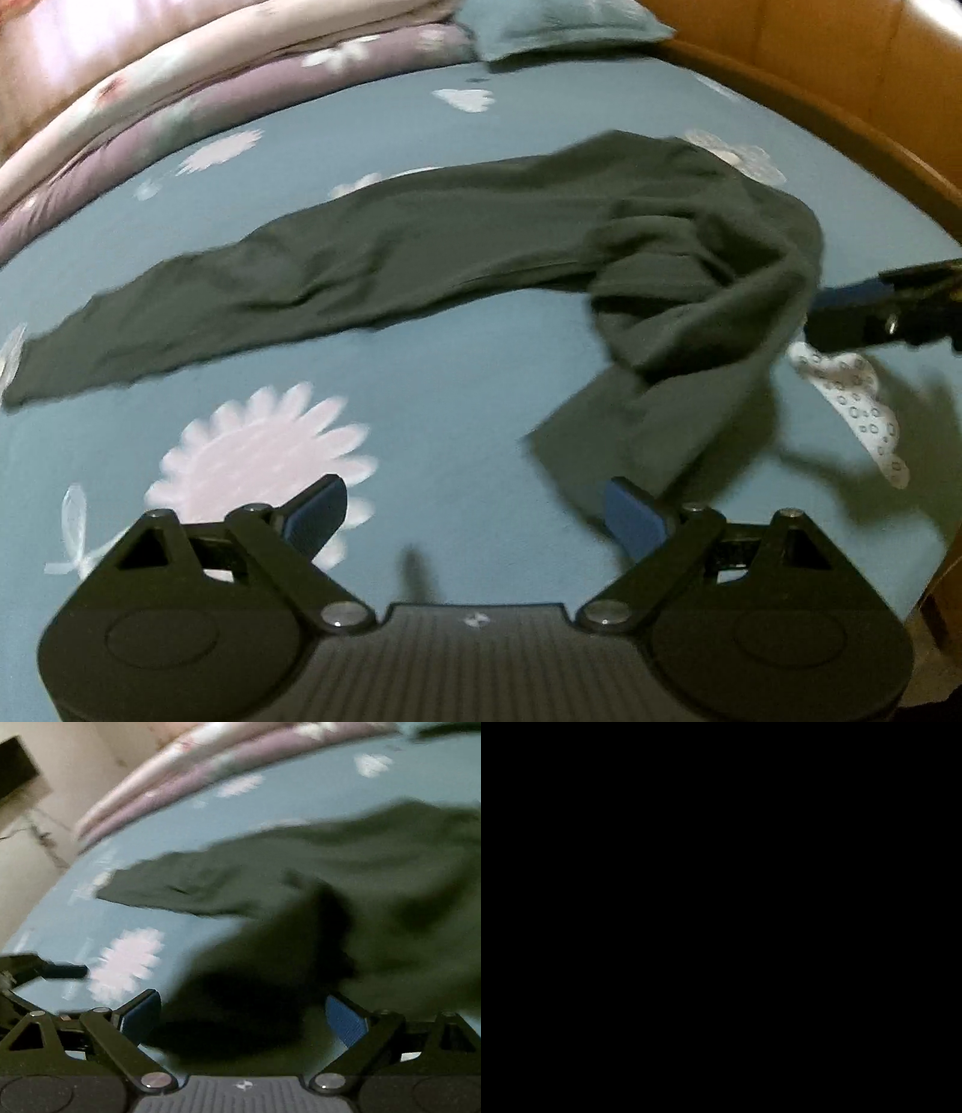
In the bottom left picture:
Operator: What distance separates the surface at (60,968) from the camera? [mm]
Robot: 285
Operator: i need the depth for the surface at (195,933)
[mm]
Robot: 388
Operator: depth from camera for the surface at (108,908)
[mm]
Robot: 621
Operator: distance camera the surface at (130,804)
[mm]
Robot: 1205
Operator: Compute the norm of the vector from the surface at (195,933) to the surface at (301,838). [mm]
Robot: 203
